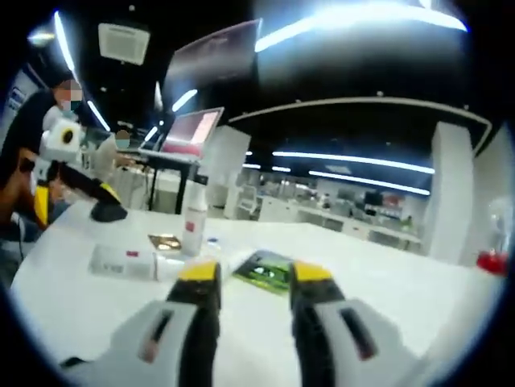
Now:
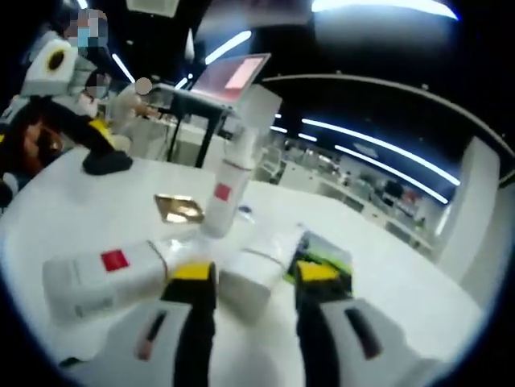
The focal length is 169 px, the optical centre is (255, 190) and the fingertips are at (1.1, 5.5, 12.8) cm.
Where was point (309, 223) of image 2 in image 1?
[271, 246]
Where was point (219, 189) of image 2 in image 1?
[187, 225]
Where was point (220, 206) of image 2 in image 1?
[190, 236]
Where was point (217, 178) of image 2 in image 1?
[185, 219]
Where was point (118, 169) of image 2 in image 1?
[119, 217]
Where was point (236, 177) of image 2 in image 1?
[197, 217]
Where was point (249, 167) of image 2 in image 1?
[204, 209]
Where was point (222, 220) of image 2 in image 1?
[192, 244]
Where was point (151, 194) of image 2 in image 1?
[146, 234]
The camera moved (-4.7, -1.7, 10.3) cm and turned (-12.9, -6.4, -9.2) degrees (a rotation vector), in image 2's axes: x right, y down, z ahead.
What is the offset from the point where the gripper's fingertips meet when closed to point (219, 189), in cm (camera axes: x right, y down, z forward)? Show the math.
Same point in image 1: (187, 225)
Lens distortion: too large to triangulate
Estimated depth: about 17.3 cm
Right of the camera = (x - centre x) * depth / focal length = (219 - 255) * 17.3 / 169 = -3.7 cm
Down from the camera = (y - centre y) * depth / focal length = (189 - 190) * 17.3 / 169 = -0.1 cm
Offset = (right, down, depth) - fingertips = (-3.7, -0.1, 17.3) - (1.1, 5.5, 12.8) = (-4.8, -5.6, 4.5) cm
Would the fingertips close on that exact spot? no
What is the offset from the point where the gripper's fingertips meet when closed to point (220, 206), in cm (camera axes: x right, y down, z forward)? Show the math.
Same point in image 1: (190, 236)
Lens distortion: too large to triangulate
Estimated depth: about 17.5 cm
Right of the camera = (x - centre x) * depth / focal length = (220 - 255) * 17.5 / 169 = -3.6 cm
Down from the camera = (y - centre y) * depth / focal length = (206 - 190) * 17.5 / 169 = 1.7 cm
Offset = (right, down, depth) - fingertips = (-3.6, 1.7, 17.5) - (1.1, 5.5, 12.8) = (-4.7, -3.8, 4.7) cm
Would the fingertips close on that exact spot? no
